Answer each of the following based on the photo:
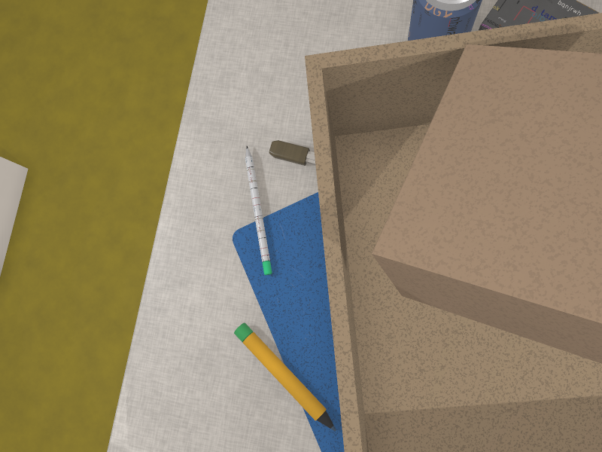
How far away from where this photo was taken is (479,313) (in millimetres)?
385

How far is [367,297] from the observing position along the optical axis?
0.565 m

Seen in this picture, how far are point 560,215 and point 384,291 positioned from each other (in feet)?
0.830

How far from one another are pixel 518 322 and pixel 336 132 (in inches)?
11.57

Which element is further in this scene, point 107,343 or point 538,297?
point 107,343

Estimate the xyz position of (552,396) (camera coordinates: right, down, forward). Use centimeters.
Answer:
(24.0, 16.3, 52.9)

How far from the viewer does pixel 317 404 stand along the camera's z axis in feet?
1.776

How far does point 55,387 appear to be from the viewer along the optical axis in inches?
55.26

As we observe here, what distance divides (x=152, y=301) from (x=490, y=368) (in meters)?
0.353

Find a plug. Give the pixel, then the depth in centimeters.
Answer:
[292,153], 58.9 centimeters

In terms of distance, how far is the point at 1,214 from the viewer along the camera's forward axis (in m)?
1.433

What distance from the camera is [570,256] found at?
0.319m

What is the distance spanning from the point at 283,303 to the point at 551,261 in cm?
30.7

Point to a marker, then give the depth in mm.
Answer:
(284, 375), 548 mm

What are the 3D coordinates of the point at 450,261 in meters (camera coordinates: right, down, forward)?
(0.094, 0.022, 0.347)

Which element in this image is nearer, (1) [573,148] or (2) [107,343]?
(1) [573,148]

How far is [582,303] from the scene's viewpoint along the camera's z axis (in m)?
0.305

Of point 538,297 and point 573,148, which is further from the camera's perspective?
point 573,148

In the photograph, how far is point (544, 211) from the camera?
0.338 m

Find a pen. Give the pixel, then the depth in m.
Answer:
[258, 213], 0.585 m
